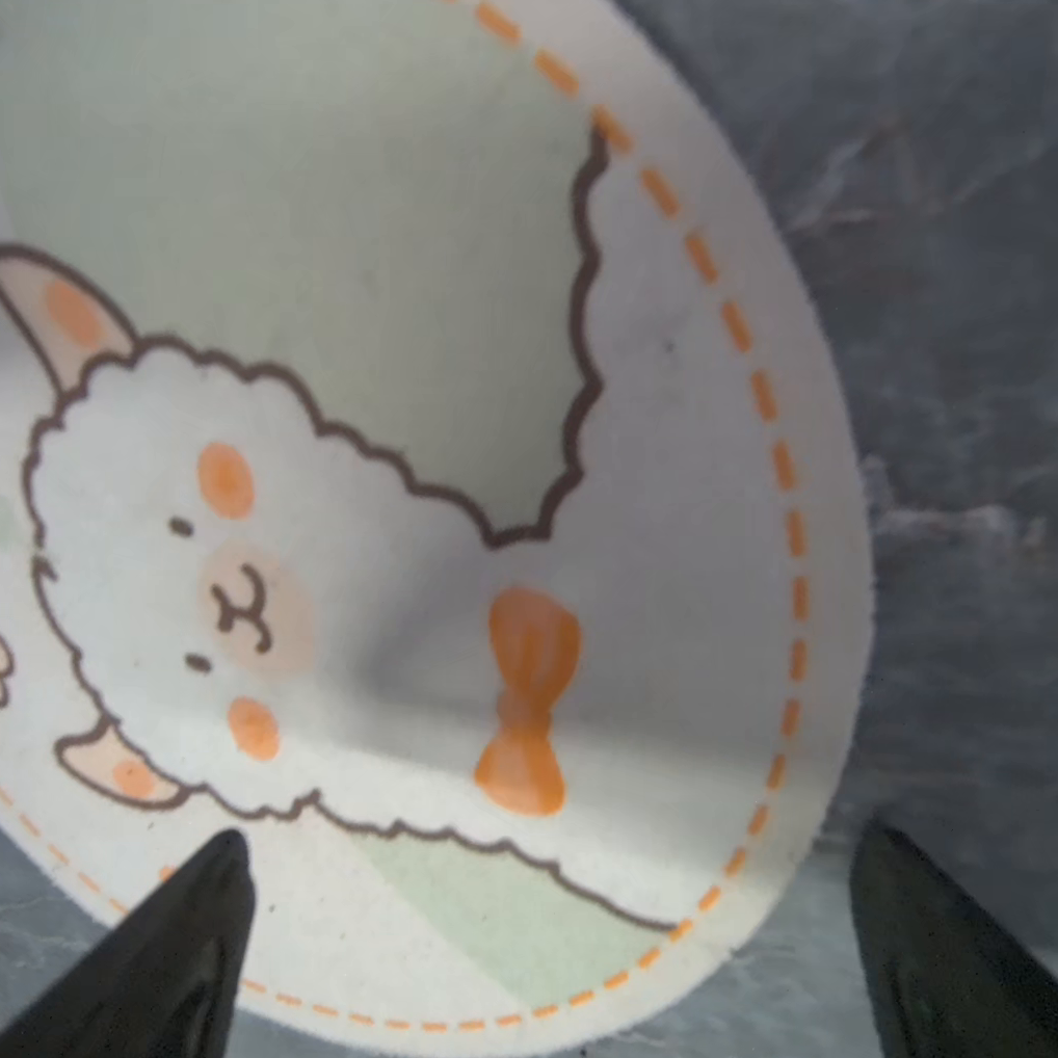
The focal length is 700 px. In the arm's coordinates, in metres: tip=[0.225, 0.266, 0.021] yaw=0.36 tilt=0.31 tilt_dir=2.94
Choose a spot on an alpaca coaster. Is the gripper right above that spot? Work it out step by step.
Alpaca coaster: at (313, 384)
Where the gripper would land: (569, 816)
Offset right in the picture ≈ -0.037 m
Offset up in the picture ≈ 0.060 m
Picture right, in the arm's axes = (cos(yaw), sin(yaw)) = (cos(0.36), sin(0.36)) = (0.936, 0.352)
Picture up, in the arm's axes = (-sin(yaw), cos(yaw)) = (-0.352, 0.936)
Move = offset right × picture right + offset up × picture up = -0.037 × (0.936, 0.352) + 0.060 × (-0.352, 0.936) = (-0.056, 0.043) m
Target = tip + move = (0.225, 0.266) + (-0.056, 0.043) = (0.169, 0.309) m
Length of the move = √((-0.056)² + 0.043²) = 0.071 m
Lined up (within 0.02 m)? 0.071 ≥ 0.02, so no
